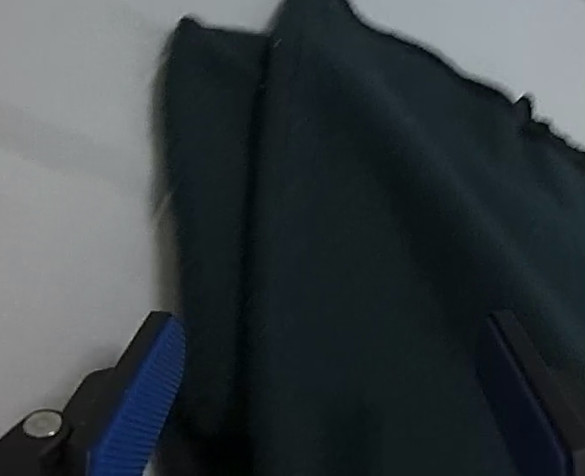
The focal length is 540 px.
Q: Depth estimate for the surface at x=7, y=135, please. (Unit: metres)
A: 0.145 m
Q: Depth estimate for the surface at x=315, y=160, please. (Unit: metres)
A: 0.187 m
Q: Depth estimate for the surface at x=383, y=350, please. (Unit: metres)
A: 0.169 m
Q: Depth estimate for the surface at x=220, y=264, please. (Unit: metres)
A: 0.157 m
